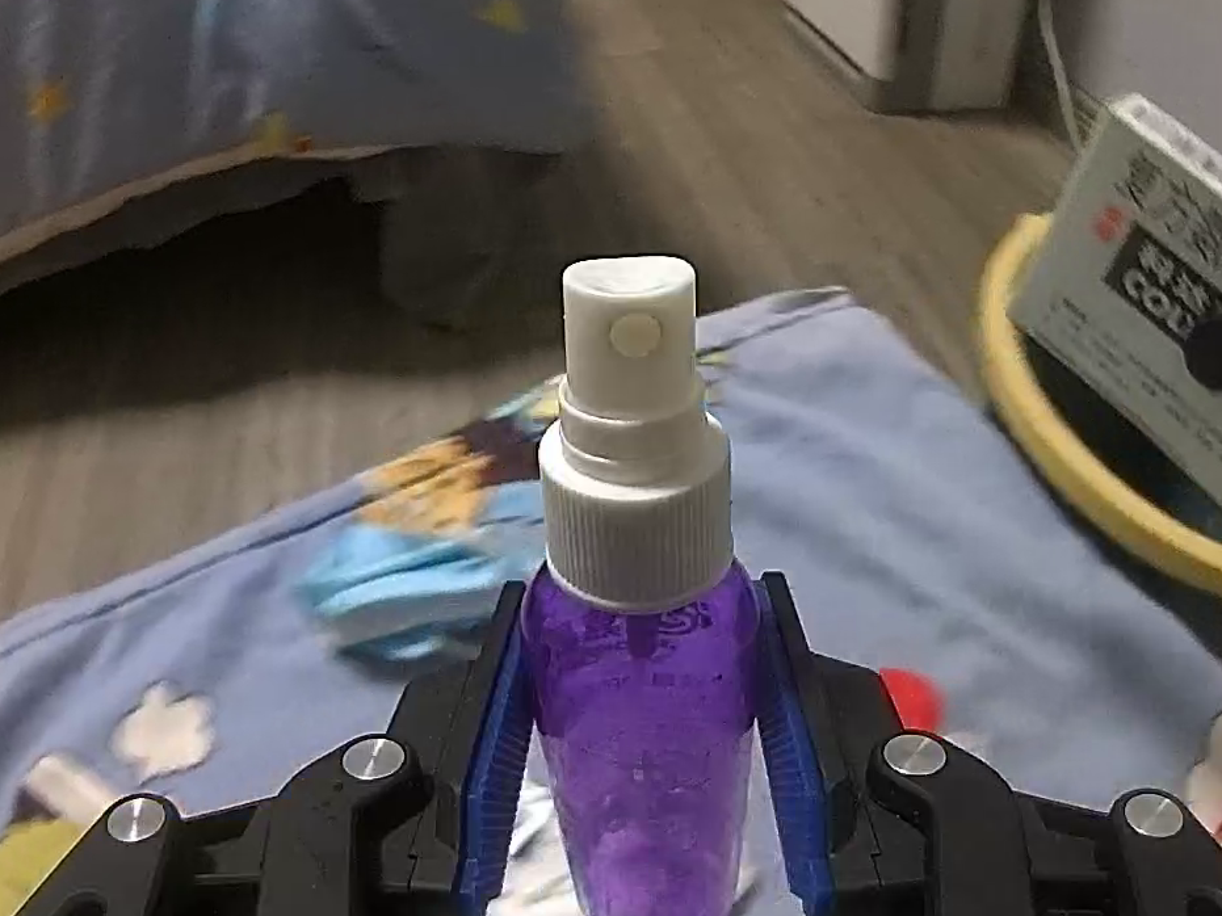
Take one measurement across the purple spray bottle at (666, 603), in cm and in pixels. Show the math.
True span ≈ 3.0 cm
Edge pixels: (525, 603), (755, 603)
Apparent span = 755 - 525 = 230 px
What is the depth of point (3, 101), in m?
0.51
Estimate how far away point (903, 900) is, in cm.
6.2
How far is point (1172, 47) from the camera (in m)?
0.77
